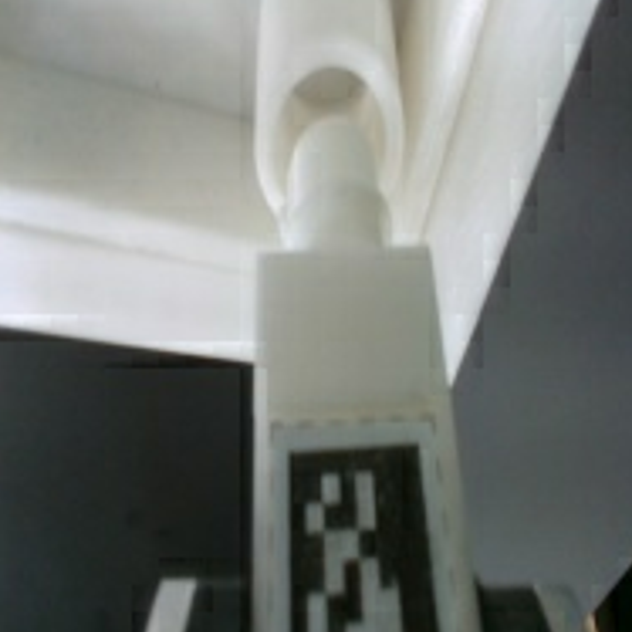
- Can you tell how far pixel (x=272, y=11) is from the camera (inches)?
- 4.7 in
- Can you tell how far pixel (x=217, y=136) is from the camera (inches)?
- 5.5 in
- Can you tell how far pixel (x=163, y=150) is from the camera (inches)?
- 5.3 in
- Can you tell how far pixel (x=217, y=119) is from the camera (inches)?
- 5.6 in
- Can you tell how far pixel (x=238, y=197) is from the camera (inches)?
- 5.2 in
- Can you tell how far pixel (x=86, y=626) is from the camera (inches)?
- 11.6 in
